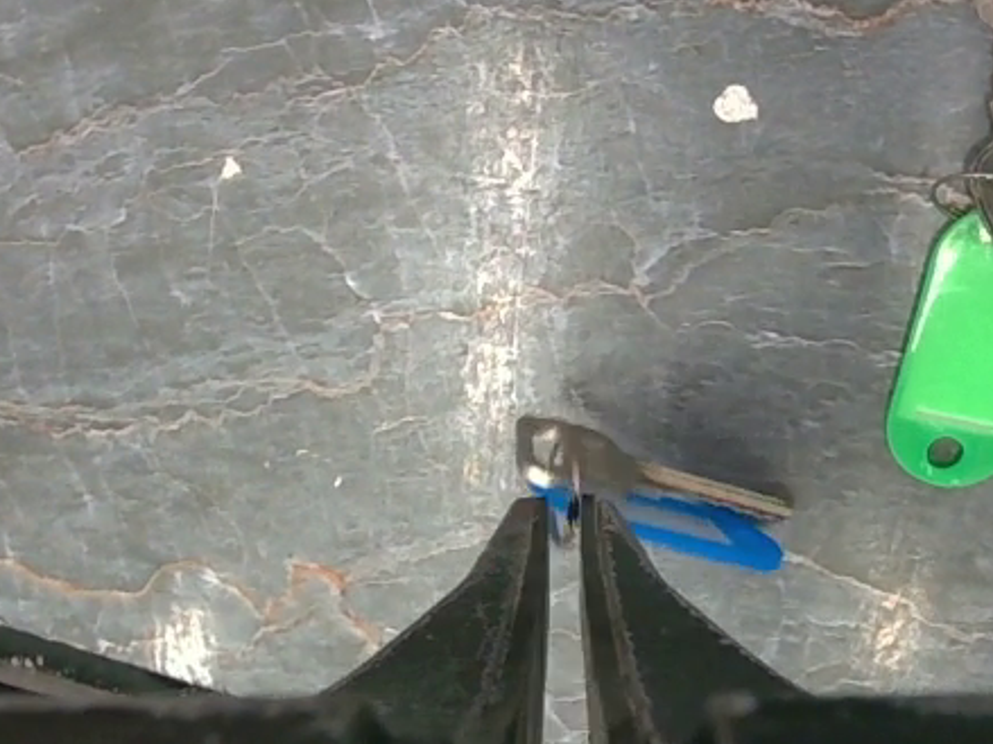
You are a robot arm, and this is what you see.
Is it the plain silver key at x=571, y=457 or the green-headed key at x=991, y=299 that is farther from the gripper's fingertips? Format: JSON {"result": "green-headed key"}
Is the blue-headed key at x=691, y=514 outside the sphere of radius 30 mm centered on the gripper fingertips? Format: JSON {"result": true}
